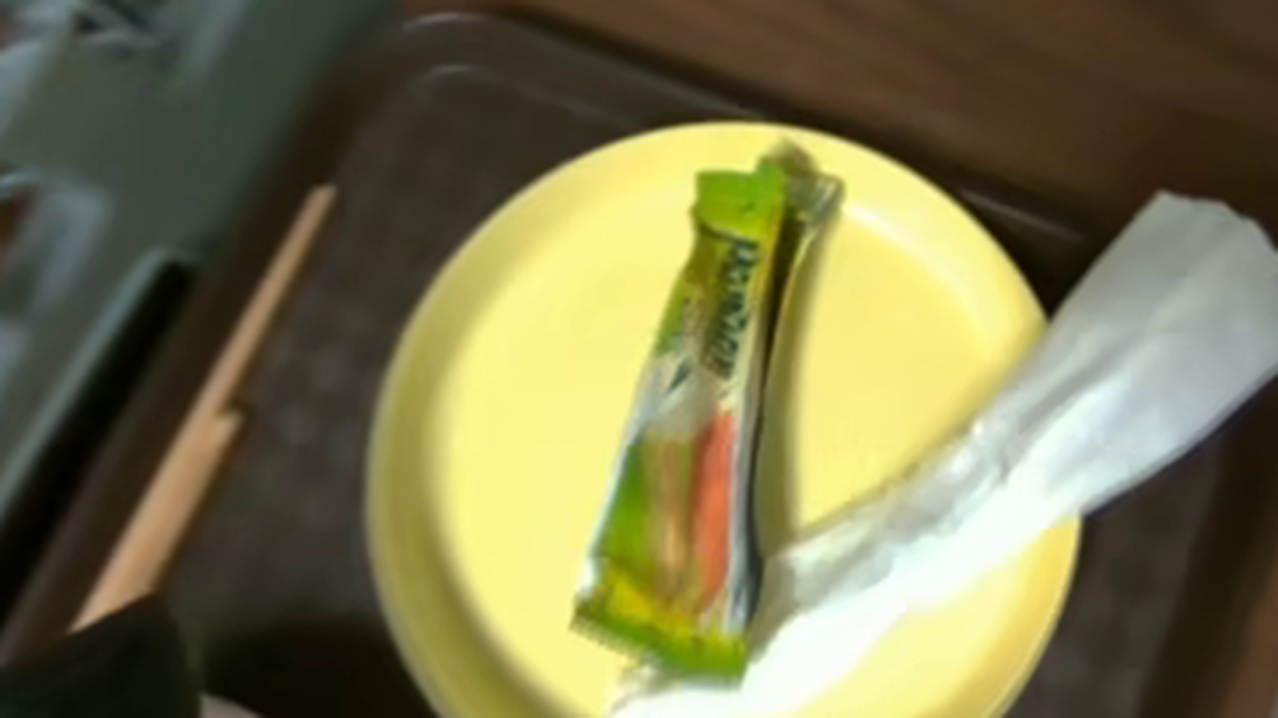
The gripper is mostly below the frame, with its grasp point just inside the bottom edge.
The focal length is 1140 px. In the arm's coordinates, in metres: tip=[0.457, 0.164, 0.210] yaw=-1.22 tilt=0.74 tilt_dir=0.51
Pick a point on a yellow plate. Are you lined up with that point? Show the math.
Yellow plate: pixel (516, 362)
Spot straight below the gripper: (844, 663)
Error right in the picture ≈ -0.091 m
Error up in the picture ≈ 0.080 m
Picture right, in the arm's axes = (cos(yaw), sin(yaw)) = (cos(-1.22), sin(-1.22)) = (0.344, -0.939)
Picture up, in the arm's axes = (-sin(yaw), cos(yaw)) = (0.939, 0.344)
Move = error right × picture right + error up × picture up = -0.091 × (0.344, -0.939) + 0.080 × (0.939, 0.344) = (0.044, 0.113) m
Goal = tip + move = (0.457, 0.164) + (0.044, 0.113) = (0.501, 0.277) m
Distance to move = √(0.044² + 0.113²) = 0.121 m
Lined up (within 0.02 m)? 0.121 ≥ 0.02, so no
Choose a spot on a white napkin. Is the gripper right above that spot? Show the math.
White napkin: pixel (1185, 320)
Spot straight below the gripper: (844, 663)
Error right in the picture ≈ 0.082 m
Error up in the picture ≈ 0.075 m
Picture right, in the arm's axes = (cos(yaw), sin(yaw)) = (cos(-1.22), sin(-1.22)) = (0.344, -0.939)
Picture up, in the arm's axes = (-sin(yaw), cos(yaw)) = (0.939, 0.344)
Move = error right × picture right + error up × picture up = 0.082 × (0.344, -0.939) + 0.075 × (0.939, 0.344) = (0.099, -0.051) m
Goal = tip + move = (0.457, 0.164) + (0.099, -0.051) = (0.556, 0.113) m
Distance to move = √(0.099² + (-0.051)²) = 0.111 m
Lined up (within 0.02 m)? 0.111 ≥ 0.02, so no
